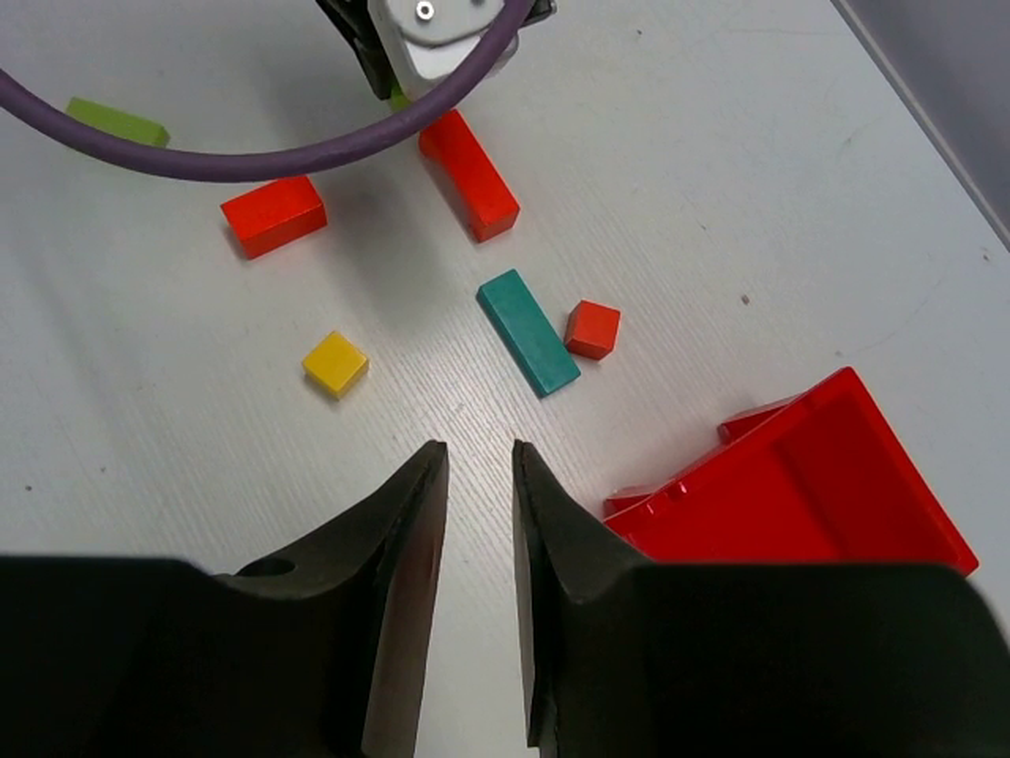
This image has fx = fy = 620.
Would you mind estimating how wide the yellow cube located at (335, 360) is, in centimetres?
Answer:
Approximately 3 cm.
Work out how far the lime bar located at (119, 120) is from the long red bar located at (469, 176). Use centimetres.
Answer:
That's roughly 20 cm.
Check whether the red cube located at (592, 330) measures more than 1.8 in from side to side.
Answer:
No.
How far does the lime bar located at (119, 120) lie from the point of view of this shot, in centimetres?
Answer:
About 34 cm from the camera.
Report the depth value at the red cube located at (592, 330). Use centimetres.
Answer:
35 cm.
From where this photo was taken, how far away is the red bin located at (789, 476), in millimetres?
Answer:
380 mm, roughly.
